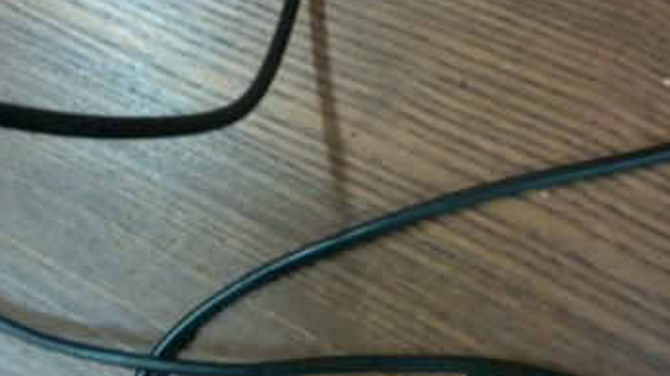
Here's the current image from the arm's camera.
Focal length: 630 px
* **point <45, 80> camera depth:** 152 millimeters
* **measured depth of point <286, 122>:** 146 millimeters
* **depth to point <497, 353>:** 139 millimeters
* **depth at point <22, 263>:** 149 millimeters
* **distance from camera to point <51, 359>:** 146 millimeters
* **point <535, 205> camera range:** 140 millimeters
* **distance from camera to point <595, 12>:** 142 millimeters
